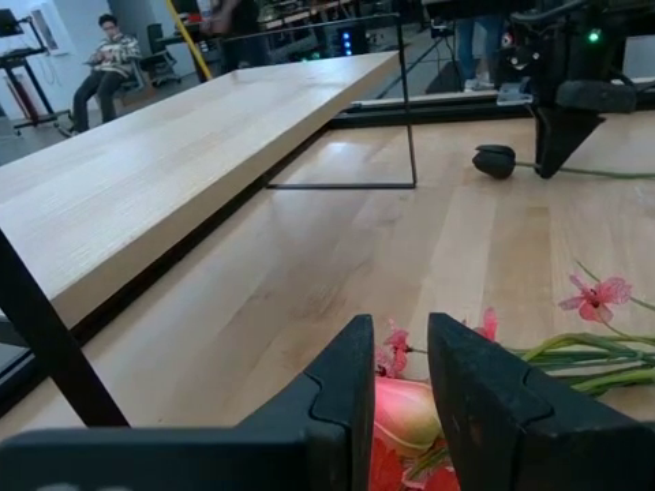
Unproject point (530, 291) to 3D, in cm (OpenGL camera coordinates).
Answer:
(14.9, -3.4, -31.5)

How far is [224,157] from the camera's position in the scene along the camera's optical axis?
22.9cm

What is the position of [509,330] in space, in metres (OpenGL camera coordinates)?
(0.122, -0.057, -0.287)

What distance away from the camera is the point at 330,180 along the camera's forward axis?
572 mm

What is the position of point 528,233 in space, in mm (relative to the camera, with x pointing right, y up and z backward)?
(177, 10, -377)

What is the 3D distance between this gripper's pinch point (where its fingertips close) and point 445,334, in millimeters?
21

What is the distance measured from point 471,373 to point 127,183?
0.662 ft

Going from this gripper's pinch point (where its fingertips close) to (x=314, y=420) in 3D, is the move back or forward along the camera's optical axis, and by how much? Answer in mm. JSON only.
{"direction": "back", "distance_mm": 50}

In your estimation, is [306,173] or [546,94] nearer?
[546,94]

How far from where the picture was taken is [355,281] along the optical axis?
14.67 inches

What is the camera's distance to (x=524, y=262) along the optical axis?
1.132 ft

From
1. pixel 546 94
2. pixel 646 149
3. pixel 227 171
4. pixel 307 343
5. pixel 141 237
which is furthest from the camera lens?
pixel 646 149

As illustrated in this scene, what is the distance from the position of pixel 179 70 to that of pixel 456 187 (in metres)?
4.355

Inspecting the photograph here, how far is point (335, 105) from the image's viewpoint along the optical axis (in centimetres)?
30.7

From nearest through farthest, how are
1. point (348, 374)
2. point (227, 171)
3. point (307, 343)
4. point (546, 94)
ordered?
point (348, 374) < point (227, 171) < point (307, 343) < point (546, 94)

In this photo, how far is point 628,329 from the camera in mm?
264

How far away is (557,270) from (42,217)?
0.328m

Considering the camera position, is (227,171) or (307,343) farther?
(307,343)

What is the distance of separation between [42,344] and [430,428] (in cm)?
14.5

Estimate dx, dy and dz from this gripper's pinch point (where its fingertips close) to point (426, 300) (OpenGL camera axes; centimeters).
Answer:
(5.8, -2.2, -22.3)

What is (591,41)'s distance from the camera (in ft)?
1.196

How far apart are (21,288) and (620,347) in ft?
0.886

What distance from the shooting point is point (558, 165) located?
17.35 inches

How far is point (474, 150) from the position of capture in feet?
1.844

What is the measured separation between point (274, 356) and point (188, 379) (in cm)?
6.2

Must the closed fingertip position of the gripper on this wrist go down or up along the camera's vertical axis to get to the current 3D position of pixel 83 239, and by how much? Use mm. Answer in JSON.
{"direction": "up", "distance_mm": 22}

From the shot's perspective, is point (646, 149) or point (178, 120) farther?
point (646, 149)
